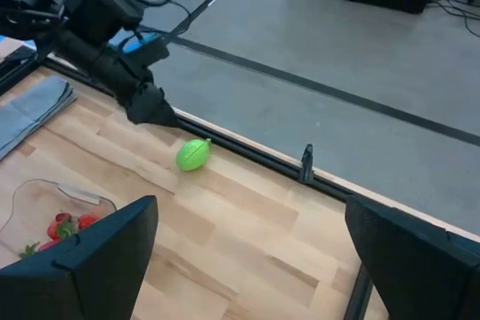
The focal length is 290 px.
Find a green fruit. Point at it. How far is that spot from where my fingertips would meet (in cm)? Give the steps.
Where the fingertips would meet: at (261, 208), depth ~ 10.9 cm
Green fruit: at (193, 153), depth ~ 52.5 cm
Forward = object depth - fingertip depth = 52.5 - 10.9 = 41.6 cm
Right of the fingertips ~ -8.1 cm
Down from the fingertips ~ -2.7 cm
Distance = sqrt(forward**2 + right**2 + down**2) = sqrt(41.6**2 + (-8.1)**2 + (-2.7)**2) = 42.5 cm
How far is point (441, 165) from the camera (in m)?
1.486
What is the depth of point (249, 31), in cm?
215.8
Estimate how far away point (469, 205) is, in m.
1.358
